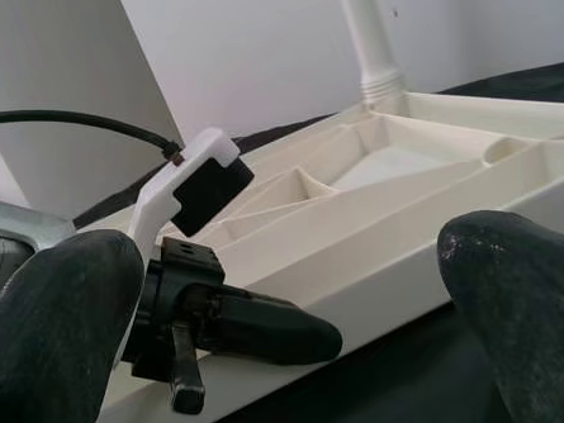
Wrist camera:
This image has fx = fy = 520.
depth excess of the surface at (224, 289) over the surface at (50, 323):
6.1 inches
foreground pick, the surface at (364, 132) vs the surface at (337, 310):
The surface at (337, 310)
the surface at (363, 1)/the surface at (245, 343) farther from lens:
The surface at (363, 1)
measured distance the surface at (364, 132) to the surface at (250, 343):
12.9 inches
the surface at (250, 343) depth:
8.7 inches
